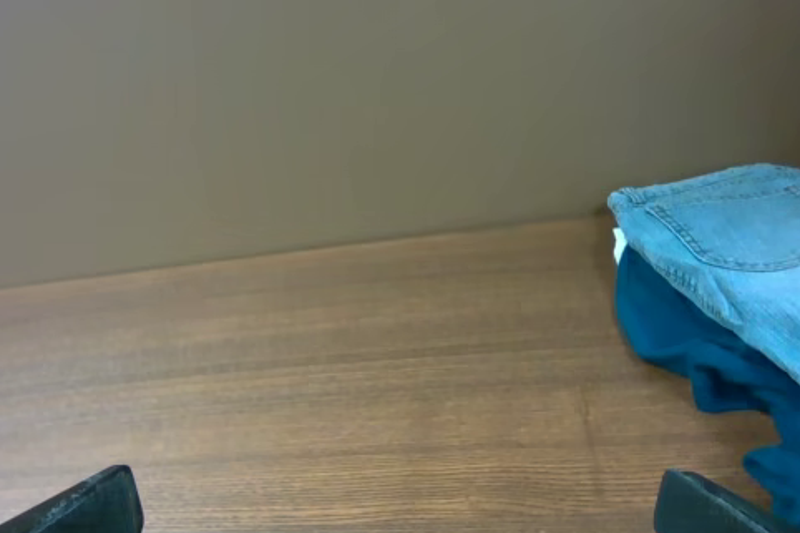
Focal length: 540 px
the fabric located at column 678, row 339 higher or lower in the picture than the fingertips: higher
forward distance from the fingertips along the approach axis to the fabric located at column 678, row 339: 260 mm
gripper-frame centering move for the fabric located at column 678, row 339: 187 mm right / 111 mm down
